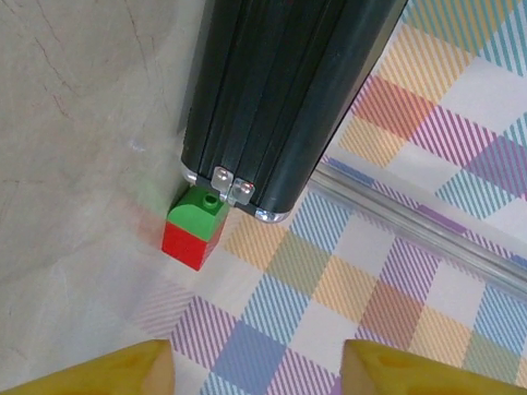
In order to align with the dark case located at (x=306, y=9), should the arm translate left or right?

right

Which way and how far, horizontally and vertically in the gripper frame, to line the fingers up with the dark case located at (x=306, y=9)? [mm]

right by 18 millimetres; up by 66 millimetres

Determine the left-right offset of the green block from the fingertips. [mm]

left by 33 millimetres

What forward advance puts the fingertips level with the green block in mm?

169 millimetres

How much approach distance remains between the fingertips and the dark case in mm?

97 millimetres

